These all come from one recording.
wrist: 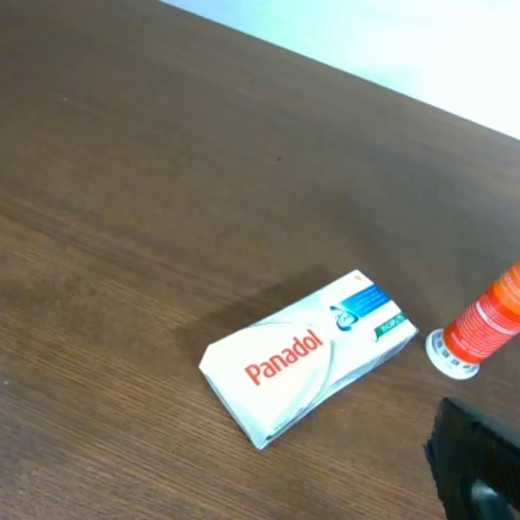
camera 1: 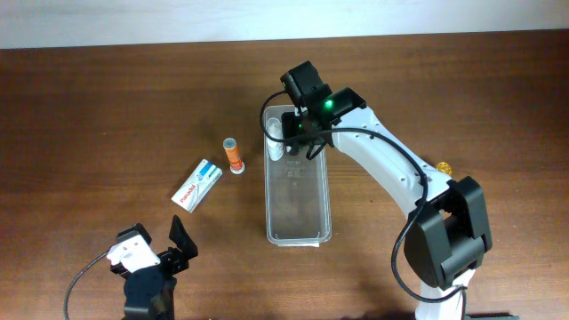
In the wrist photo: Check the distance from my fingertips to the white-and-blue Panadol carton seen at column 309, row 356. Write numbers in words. one hundred fifty-three millimetres
